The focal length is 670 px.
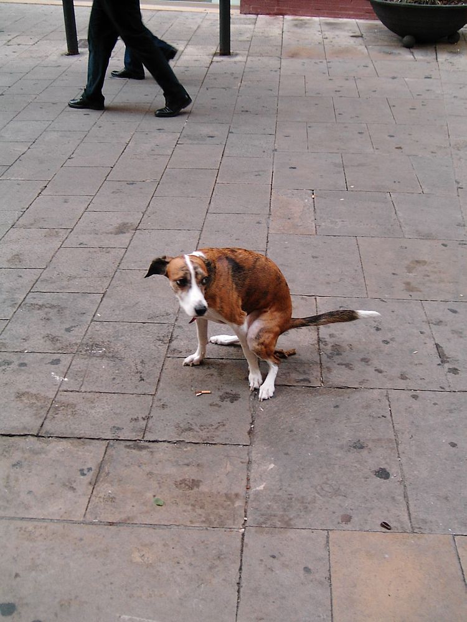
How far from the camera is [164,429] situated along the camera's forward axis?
3787 mm

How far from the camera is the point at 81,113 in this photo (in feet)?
27.9

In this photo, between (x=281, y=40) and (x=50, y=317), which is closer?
(x=50, y=317)

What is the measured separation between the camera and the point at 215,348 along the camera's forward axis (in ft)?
14.9

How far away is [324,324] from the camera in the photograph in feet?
14.1

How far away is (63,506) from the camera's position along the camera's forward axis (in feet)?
10.9

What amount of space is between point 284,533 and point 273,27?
11.0m

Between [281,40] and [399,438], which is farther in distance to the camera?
[281,40]

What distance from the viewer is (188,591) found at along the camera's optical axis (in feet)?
9.57

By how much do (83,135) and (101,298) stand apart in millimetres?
3593

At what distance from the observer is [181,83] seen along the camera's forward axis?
957cm

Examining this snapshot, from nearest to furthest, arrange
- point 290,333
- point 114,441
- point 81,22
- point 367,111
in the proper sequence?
1. point 114,441
2. point 290,333
3. point 367,111
4. point 81,22

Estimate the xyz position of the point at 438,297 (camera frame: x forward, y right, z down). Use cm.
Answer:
(498, 151, -10)

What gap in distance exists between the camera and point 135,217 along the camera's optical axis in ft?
20.0

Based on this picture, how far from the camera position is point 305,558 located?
3057 millimetres

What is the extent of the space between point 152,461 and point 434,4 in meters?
9.50

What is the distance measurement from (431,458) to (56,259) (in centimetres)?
333

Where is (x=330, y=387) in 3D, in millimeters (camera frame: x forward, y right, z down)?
(4125, 592, 470)

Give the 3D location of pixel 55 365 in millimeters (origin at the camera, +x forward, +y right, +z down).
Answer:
(4273, -1130, 345)

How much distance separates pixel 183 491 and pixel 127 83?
7.63 m

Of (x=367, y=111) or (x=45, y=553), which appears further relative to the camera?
(x=367, y=111)

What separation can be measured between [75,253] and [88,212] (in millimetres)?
791

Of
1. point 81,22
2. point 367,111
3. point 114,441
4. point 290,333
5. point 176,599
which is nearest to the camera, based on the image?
point 176,599
